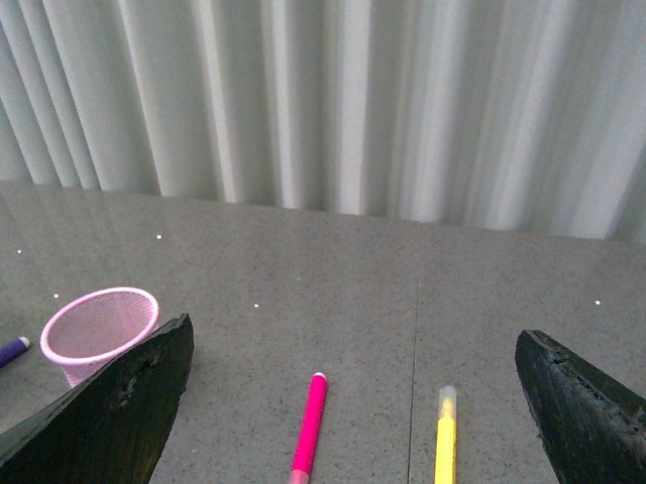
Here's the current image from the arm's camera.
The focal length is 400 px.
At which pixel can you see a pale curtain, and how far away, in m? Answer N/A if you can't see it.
[333, 101], 0.640 m
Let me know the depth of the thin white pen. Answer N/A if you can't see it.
N/A
